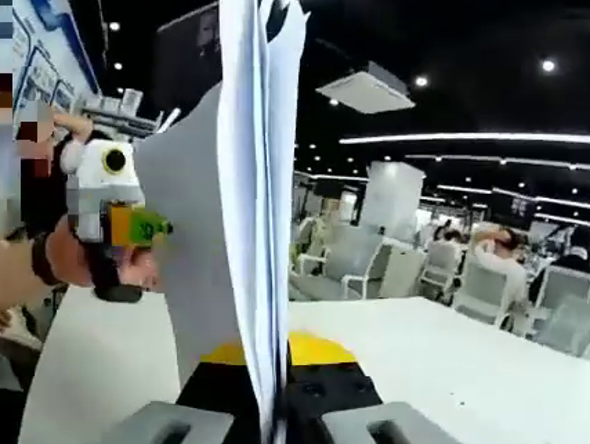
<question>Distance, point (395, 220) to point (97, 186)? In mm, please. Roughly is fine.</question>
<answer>approx. 6675mm</answer>
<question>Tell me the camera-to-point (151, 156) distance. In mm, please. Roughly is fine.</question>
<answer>approx. 180mm</answer>
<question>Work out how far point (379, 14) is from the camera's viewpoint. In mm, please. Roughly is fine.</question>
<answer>approx. 2142mm</answer>
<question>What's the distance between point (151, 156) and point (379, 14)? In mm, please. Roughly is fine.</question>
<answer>approx. 2876mm</answer>
